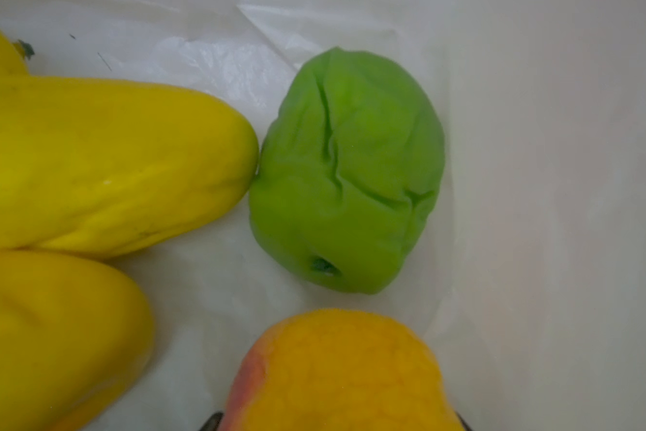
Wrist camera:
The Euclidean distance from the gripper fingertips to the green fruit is 2.8in.
